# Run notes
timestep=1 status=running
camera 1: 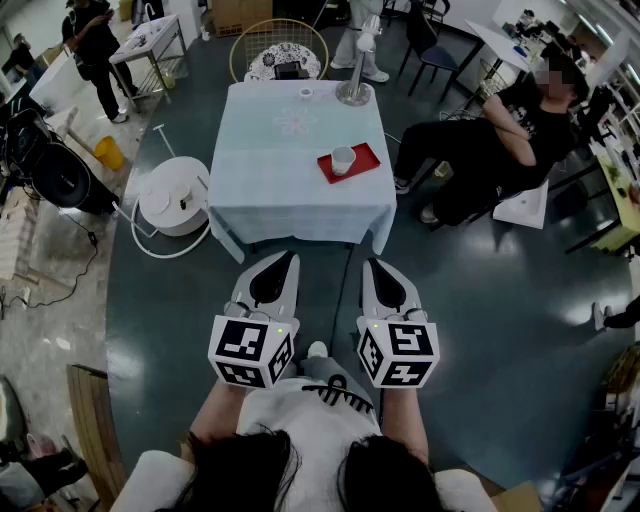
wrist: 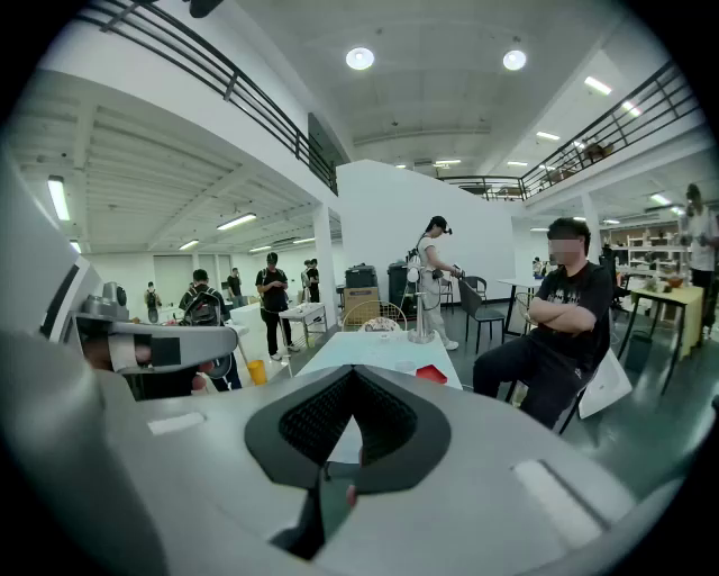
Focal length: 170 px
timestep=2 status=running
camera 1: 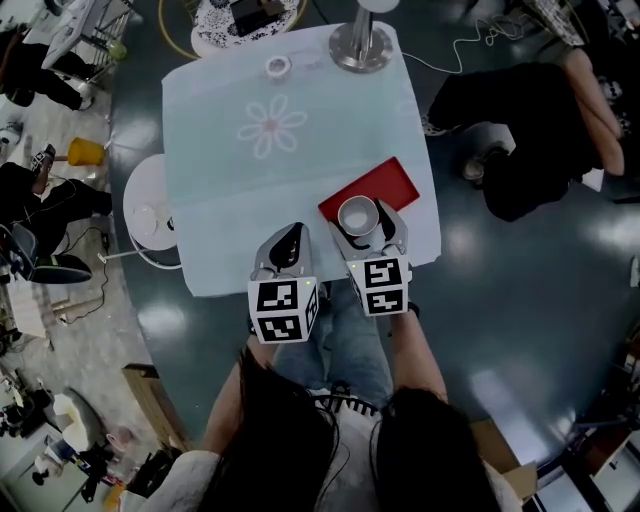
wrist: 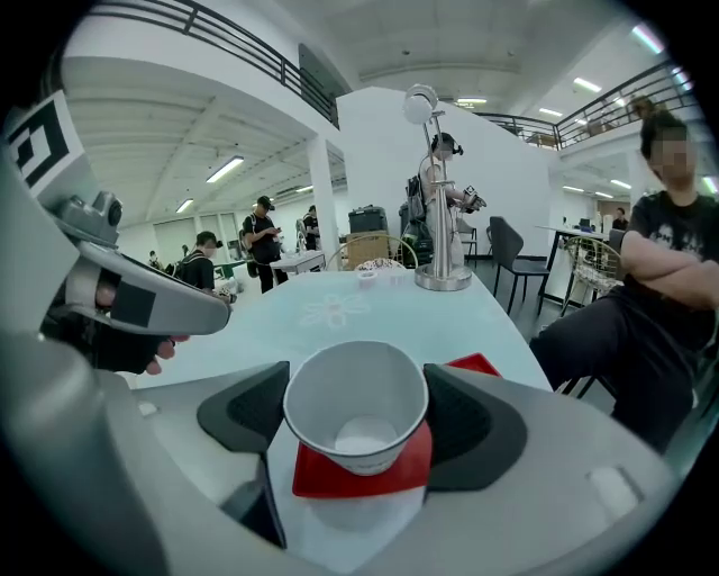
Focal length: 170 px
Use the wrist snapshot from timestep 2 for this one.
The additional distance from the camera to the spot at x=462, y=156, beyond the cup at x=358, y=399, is 2.0 meters.
